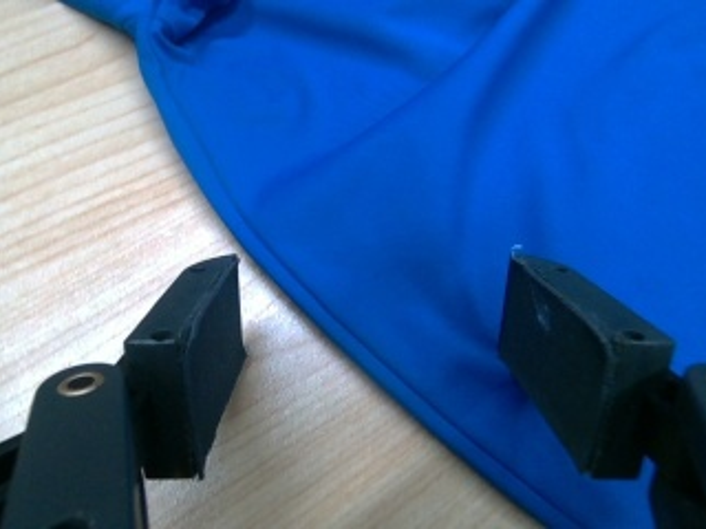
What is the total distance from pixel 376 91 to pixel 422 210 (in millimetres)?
47

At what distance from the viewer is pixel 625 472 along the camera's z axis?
0.070m

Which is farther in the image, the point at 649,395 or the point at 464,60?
the point at 464,60

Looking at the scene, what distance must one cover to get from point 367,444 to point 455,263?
4.3 centimetres

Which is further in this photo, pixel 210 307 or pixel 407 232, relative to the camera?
pixel 407 232

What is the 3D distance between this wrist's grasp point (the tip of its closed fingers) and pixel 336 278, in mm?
9

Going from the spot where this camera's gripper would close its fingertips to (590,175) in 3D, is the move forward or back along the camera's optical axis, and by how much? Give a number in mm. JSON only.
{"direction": "forward", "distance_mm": 21}

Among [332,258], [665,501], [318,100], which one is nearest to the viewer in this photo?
[665,501]

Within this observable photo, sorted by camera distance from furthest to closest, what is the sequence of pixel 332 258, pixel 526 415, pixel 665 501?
pixel 332 258 → pixel 526 415 → pixel 665 501

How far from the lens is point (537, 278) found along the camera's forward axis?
8.3 centimetres

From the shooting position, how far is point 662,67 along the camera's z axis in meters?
0.156

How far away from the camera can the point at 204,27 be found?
0.155 meters

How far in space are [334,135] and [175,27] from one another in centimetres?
6.9

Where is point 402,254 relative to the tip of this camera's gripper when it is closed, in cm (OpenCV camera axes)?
(0.9, -1.0, 0.6)

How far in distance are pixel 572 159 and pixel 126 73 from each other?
0.139m

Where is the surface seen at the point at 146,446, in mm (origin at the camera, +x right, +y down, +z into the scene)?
(-30, 26, 67)

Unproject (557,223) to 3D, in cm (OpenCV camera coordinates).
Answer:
(4.6, -0.9, 11.2)

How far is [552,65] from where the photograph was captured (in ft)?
0.492

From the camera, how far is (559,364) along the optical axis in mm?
76

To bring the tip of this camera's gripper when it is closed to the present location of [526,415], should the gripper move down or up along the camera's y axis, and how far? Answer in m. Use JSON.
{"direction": "down", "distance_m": 0.023}

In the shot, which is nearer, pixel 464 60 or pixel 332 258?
pixel 332 258

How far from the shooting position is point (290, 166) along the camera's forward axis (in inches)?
4.91

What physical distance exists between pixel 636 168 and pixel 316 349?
10.3cm

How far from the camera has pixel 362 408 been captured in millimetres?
102

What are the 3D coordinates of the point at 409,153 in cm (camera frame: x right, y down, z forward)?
(1.4, -2.8, 12.1)

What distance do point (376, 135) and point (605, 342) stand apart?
0.078 metres

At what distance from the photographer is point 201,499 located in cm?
9.2
